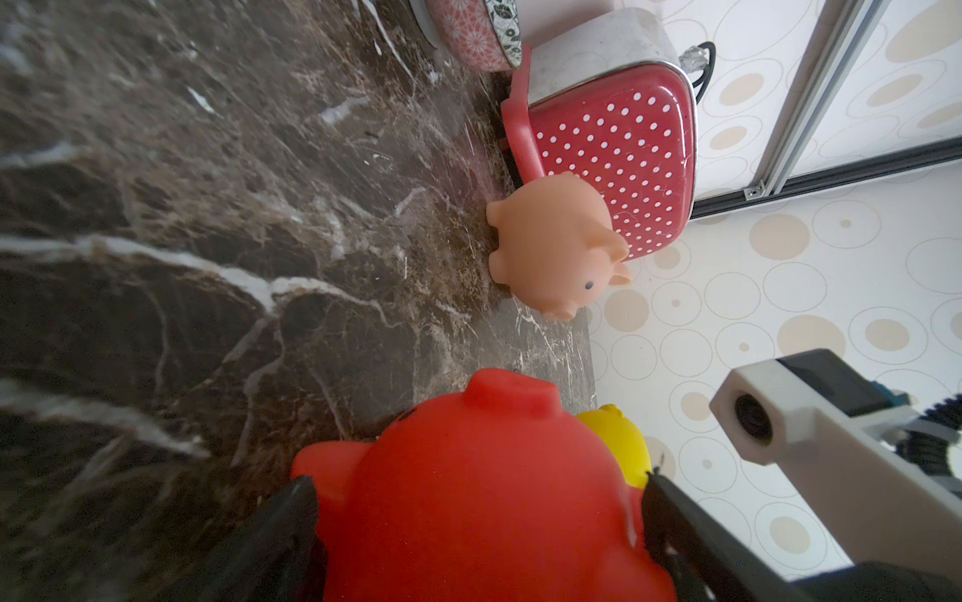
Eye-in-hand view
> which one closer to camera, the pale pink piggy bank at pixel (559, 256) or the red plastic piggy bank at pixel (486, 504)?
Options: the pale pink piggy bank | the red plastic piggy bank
the red plastic piggy bank
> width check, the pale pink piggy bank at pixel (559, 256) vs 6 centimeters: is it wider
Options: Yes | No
Yes
